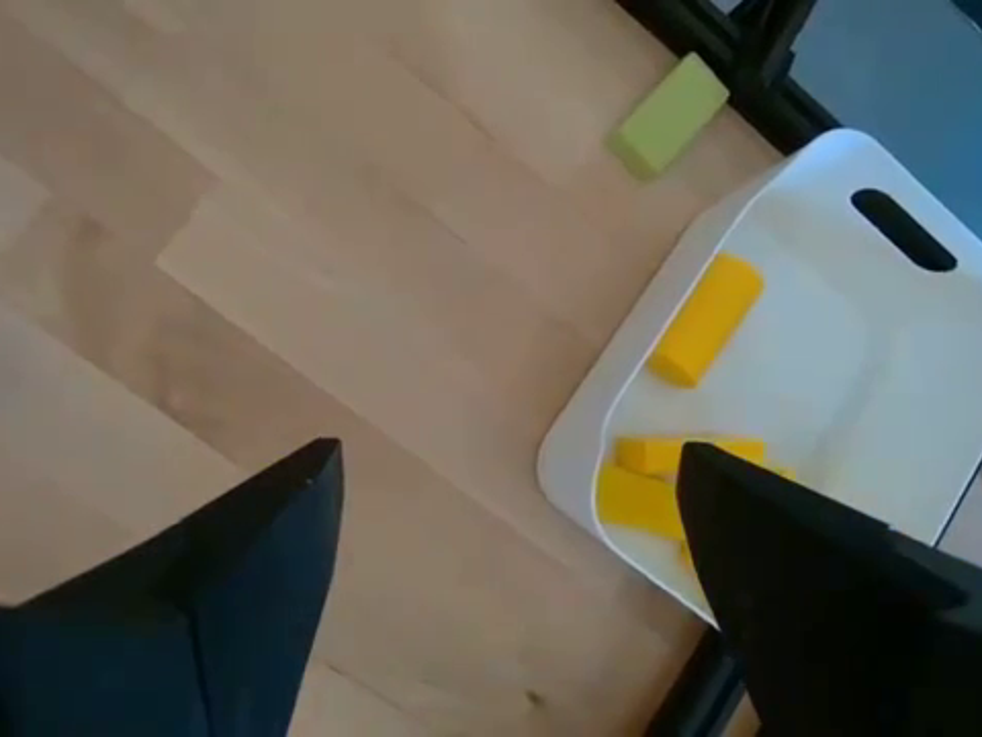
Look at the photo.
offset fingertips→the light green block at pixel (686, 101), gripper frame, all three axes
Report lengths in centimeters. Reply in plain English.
Estimate: 10.7 centimeters to the right, 6.5 centimeters up and 25.7 centimeters forward.

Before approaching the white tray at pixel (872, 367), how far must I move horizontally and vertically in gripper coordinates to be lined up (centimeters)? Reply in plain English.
To center the white tray at pixel (872, 367) on the tool axis, the gripper moves 21.0 centimeters to the right and 6.4 centimeters down.

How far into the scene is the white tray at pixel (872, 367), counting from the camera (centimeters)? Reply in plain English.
It's about 34.2 centimeters away.

